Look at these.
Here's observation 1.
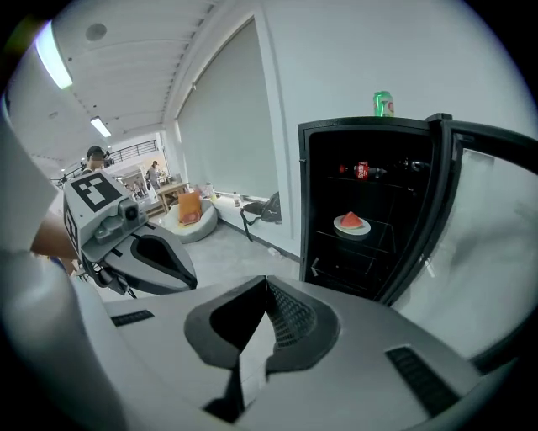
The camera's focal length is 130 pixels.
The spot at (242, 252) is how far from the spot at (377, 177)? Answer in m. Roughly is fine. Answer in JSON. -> {"estimate_m": 1.4}
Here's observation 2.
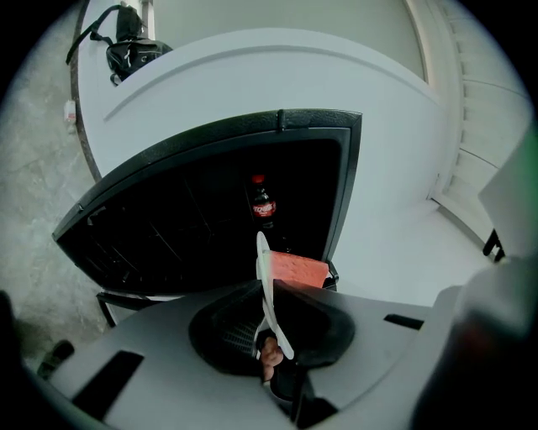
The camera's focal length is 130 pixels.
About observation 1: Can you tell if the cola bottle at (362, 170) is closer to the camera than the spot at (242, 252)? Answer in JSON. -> {"estimate": true}
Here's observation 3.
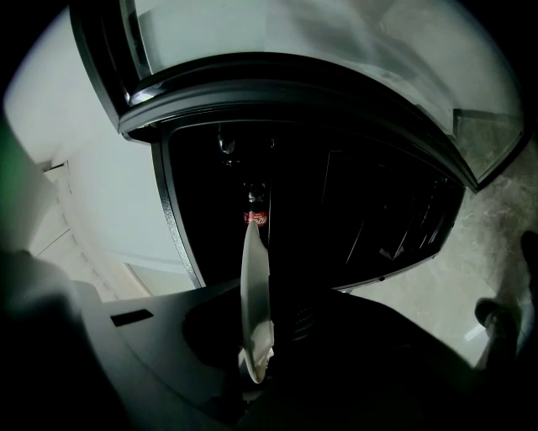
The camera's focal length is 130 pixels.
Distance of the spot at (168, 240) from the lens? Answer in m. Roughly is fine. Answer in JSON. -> {"estimate_m": 0.6}
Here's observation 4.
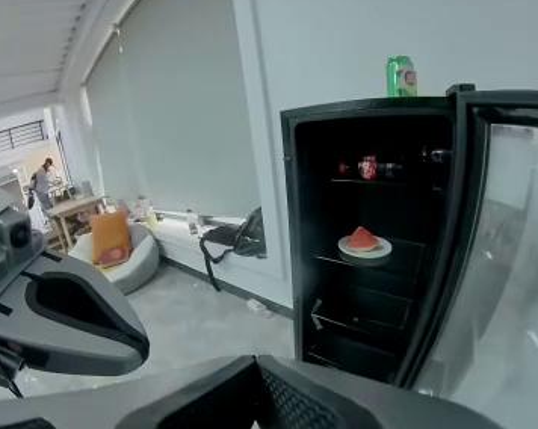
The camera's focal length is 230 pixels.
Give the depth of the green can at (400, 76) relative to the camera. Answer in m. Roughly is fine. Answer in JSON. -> {"estimate_m": 0.5}
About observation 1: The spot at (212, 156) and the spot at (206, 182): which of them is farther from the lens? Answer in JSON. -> {"estimate": "spot at (206, 182)"}
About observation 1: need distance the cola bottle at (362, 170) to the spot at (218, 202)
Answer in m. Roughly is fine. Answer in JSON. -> {"estimate_m": 1.9}
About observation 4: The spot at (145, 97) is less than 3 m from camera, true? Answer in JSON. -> {"estimate": true}
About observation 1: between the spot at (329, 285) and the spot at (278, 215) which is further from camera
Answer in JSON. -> {"estimate": "spot at (278, 215)"}
